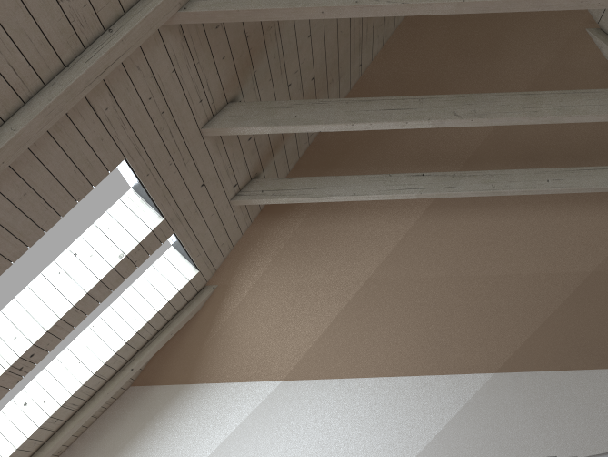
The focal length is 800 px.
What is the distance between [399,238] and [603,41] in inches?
43.8

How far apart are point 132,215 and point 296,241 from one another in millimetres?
896

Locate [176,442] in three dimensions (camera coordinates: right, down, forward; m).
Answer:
(-0.60, 1.00, 3.67)

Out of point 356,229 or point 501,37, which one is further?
point 356,229

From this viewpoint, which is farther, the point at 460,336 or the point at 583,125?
the point at 460,336

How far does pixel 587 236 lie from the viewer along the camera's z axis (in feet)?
11.4

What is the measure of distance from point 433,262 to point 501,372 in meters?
0.65

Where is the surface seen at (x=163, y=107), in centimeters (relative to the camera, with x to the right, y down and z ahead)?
(-39, -33, 235)

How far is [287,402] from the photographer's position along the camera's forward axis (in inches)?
146

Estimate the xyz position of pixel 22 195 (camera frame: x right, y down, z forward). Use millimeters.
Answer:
(-713, -78, 2111)

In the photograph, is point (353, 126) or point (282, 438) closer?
point (353, 126)

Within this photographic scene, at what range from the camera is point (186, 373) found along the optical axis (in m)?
3.74

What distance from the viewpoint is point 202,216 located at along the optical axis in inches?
121

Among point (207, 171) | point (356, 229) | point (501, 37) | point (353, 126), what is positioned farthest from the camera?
point (356, 229)

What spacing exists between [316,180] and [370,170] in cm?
35

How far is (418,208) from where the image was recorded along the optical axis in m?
3.47

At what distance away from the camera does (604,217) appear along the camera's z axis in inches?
136

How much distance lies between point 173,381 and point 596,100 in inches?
88.6

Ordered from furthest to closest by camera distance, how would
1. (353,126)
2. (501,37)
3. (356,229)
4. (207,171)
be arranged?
(356,229) > (501,37) > (207,171) > (353,126)

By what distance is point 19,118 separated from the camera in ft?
6.17

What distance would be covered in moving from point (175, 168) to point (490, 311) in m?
1.67

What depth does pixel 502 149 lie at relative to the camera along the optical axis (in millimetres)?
3386

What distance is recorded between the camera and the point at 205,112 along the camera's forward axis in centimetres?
255
